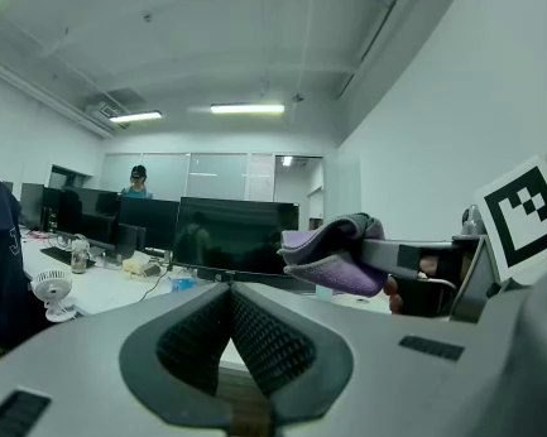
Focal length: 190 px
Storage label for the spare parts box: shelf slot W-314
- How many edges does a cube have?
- 12 edges
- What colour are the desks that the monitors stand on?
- White
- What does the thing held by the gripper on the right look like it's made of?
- It looks like soft fabric.
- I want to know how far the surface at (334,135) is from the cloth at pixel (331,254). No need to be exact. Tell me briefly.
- Best guess: 4.0 m.
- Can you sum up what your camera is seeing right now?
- I see an office with a row of dark monitors on white desks, a person in a cap in the background, and a second gripper on the right holding some folded fabric.
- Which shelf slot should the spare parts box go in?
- W-314
